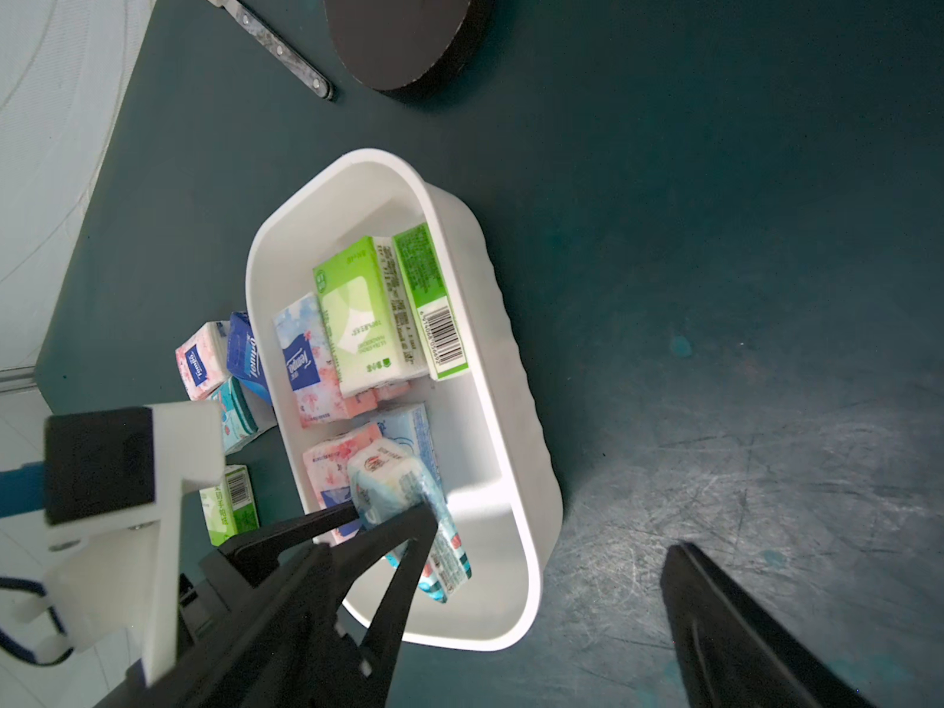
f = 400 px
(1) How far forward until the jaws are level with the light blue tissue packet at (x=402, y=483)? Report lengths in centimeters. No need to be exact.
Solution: Around 9 cm.
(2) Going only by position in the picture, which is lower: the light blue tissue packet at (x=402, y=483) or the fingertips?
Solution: The fingertips.
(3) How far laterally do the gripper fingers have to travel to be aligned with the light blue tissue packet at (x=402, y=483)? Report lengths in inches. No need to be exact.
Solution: Left: 2 in.
